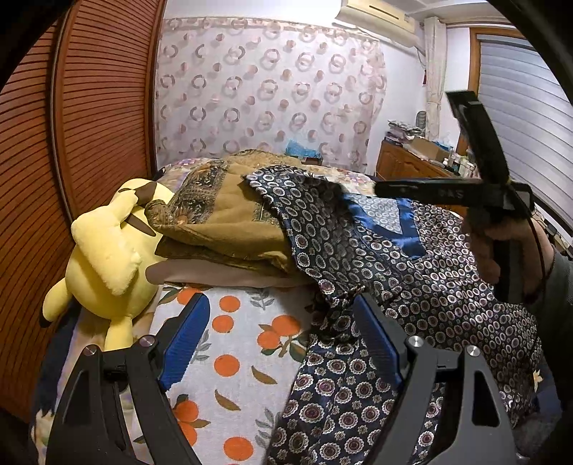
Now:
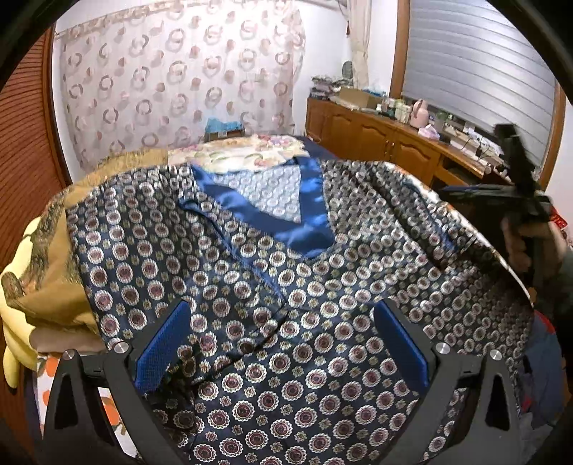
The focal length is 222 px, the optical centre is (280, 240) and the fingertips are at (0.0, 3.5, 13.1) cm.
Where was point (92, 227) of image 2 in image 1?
[279, 194]
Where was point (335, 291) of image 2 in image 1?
[428, 280]
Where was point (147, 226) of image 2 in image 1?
[316, 207]
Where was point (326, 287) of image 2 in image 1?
[423, 277]
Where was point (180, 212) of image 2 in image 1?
[333, 206]
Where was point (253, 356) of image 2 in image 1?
[388, 304]
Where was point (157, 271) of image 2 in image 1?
[328, 237]
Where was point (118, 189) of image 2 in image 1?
[291, 175]
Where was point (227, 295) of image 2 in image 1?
[370, 267]
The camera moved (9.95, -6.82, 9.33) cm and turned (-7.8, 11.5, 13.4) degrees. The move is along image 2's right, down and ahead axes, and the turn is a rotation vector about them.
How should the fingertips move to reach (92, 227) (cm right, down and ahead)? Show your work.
Match in image 1: (279, 194)
Lens distortion: too large to triangulate
Depth by eye ≈ 13.9 cm
Right of the camera ≈ -16.2 cm
Down from the camera ≈ -1.1 cm
From the fingertips = (right, down, depth) - fingertips = (-16.2, -1.1, 13.9) - (0.0, 3.5, 13.1) = (-16.2, -4.6, 0.8) cm
Would closing now pinch that exact spot? no
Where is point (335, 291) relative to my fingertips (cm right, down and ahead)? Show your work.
Match in image 1: (428, 280)
Lens distortion: significant, but it mostly cancels in the depth
Without the rotation = (428, 280) rotated by (7.8, -11.5, -13.4) degrees = (371, 220)
Shift in y = 220 - 291 = -71 px
Pixels from centre = 220 - 240 = -20 px
Depth = (focal length * move down - pixels from centre * move ahead) / shift = (222 * (-6.82) - (-20) * 9.33) / (-71) = (-1514.04 - (-186.6)) / (-71) = -1327.44 / (-71) = 18.7 cm
Right of the camera ≈ 4.7 cm
Down from the camera ≈ 4.5 cm
From the fingertips = (right, down, depth) - fingertips = (4.7, 4.5, 18.7) - (0.0, 3.5, 13.1) = (4.7, 1.0, 5.6) cm
Would closing now pinch that exact spot? no
